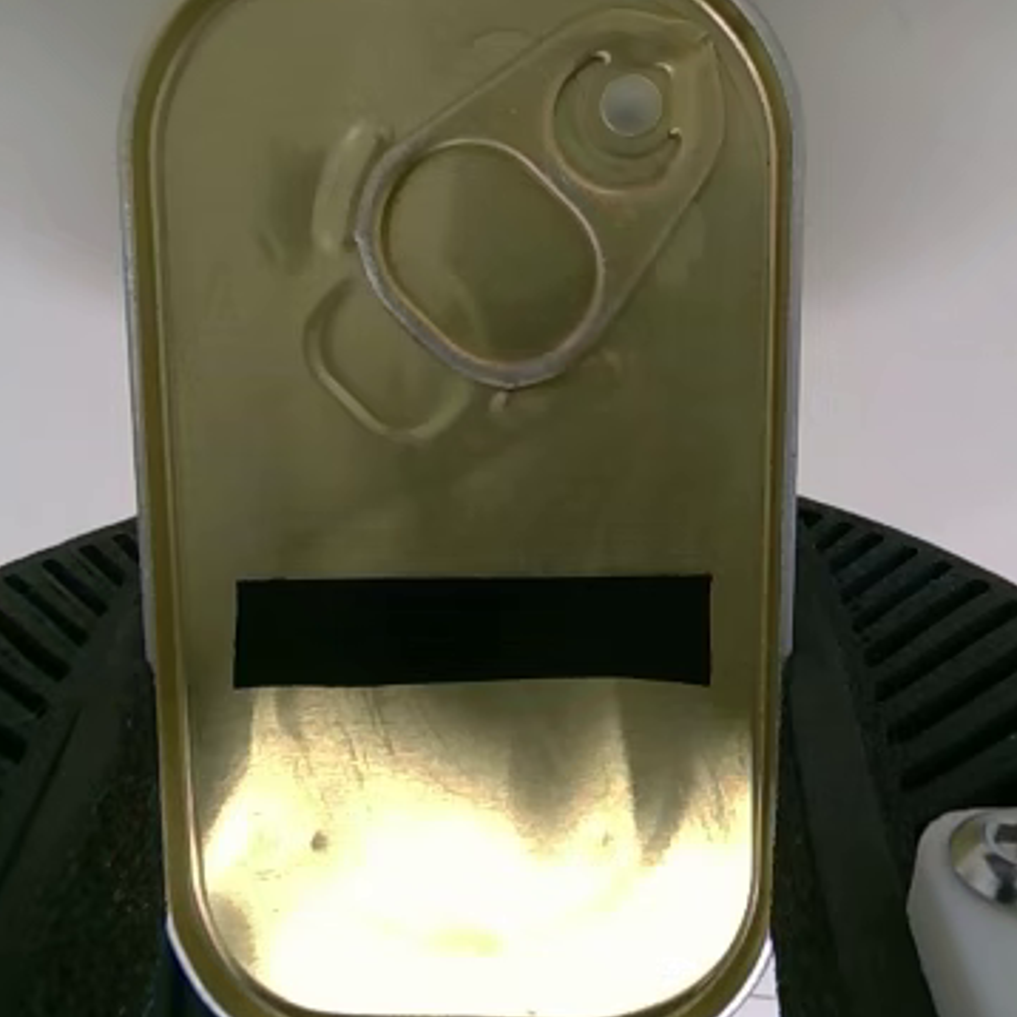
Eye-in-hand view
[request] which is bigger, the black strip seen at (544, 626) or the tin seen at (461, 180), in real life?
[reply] The tin.
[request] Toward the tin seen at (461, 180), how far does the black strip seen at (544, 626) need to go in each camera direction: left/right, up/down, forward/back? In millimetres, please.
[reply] 6 millimeters left, 36 millimeters up, 5 millimeters back.
